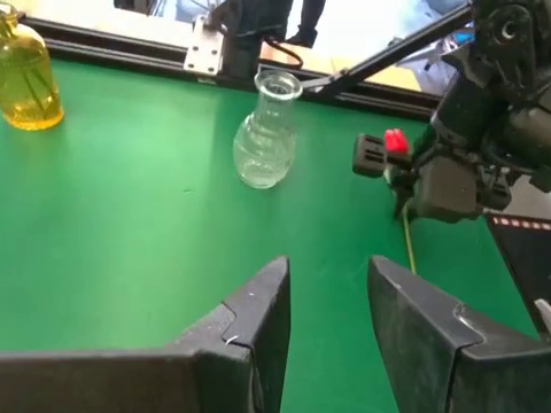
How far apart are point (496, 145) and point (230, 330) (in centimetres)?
35.8

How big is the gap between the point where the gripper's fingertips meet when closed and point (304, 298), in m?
0.282

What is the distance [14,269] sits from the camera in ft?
1.125

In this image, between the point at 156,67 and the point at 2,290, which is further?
the point at 156,67

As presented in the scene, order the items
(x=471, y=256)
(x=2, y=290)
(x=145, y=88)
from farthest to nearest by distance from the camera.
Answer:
(x=145, y=88), (x=471, y=256), (x=2, y=290)

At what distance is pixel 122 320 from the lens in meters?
0.332

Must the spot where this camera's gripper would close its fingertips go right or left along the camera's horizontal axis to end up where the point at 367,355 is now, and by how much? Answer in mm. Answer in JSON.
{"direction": "right", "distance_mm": 74}

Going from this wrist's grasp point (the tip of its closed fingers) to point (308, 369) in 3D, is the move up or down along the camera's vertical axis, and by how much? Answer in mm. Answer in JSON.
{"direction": "down", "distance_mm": 129}

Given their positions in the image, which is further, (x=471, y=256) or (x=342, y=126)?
(x=342, y=126)

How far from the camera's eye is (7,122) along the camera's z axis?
1.481ft

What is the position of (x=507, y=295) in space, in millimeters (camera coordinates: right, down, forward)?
(284, 109, 436)

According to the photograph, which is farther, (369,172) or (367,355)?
(369,172)

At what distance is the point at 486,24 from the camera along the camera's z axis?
29.4 cm

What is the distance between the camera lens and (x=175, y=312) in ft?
1.135

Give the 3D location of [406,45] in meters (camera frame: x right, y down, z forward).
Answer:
(0.196, -0.240, 0.543)

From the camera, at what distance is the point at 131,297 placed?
34.7cm

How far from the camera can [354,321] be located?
0.374 m

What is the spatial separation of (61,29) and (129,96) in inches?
6.69

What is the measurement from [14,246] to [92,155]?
5.31 inches

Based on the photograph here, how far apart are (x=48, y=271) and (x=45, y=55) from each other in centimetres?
24.1

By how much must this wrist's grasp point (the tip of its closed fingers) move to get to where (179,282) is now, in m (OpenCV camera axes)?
(-0.109, 0.054, 0.257)

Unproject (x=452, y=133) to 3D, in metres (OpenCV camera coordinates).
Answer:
(0.176, -0.072, 0.360)

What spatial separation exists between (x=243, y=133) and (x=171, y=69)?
0.220 metres

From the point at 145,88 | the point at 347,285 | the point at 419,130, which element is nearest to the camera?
the point at 347,285

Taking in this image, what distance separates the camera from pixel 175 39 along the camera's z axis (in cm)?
63.2

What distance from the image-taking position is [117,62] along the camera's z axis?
55.6cm

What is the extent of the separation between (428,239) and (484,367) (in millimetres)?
453
